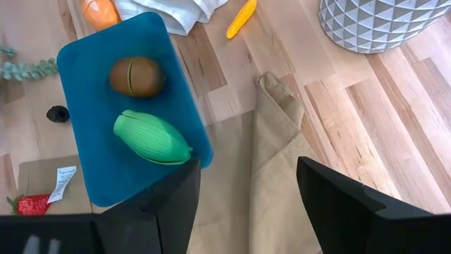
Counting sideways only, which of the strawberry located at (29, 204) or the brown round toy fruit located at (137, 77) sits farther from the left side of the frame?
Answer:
the brown round toy fruit
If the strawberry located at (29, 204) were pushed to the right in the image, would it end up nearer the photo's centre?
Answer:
yes
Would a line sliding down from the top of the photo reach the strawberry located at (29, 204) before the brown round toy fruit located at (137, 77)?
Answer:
no
